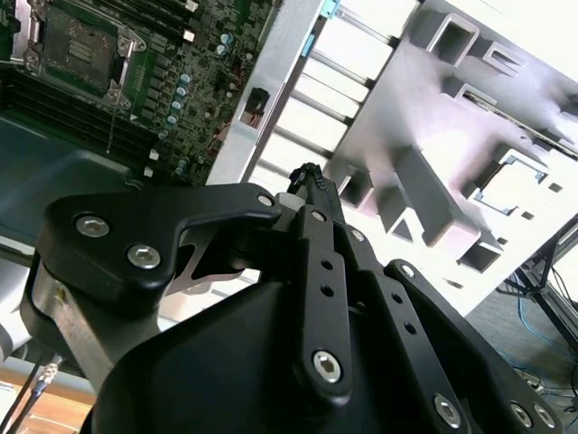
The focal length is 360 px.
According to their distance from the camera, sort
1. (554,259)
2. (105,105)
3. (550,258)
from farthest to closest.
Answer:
(554,259) > (550,258) > (105,105)

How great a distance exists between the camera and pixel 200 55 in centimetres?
30.6

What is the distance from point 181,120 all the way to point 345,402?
31.9 cm

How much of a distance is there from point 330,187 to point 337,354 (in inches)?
4.12

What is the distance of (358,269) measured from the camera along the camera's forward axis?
0.362ft

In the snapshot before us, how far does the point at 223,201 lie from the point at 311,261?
32 millimetres

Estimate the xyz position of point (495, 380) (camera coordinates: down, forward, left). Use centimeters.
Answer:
(4.0, 8.5, -5.0)

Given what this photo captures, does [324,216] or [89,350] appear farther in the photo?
[324,216]

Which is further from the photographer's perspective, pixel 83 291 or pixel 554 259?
pixel 554 259

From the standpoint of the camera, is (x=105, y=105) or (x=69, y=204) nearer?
(x=69, y=204)

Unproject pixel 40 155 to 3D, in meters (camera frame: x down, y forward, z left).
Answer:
(-0.053, 0.319, 0.223)

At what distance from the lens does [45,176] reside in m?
0.300

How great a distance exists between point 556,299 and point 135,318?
1420mm

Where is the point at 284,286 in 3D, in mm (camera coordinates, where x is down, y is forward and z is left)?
(18, 92, 1)

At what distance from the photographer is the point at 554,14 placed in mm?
294

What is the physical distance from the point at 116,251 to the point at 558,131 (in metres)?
0.412

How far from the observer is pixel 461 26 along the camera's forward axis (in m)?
0.269

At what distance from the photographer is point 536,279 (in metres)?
1.133

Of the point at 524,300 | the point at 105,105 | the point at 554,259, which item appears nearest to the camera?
the point at 105,105

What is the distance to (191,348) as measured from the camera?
6.4 centimetres

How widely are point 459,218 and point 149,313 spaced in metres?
0.224

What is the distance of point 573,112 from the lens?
321mm

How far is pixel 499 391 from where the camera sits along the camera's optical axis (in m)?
0.082
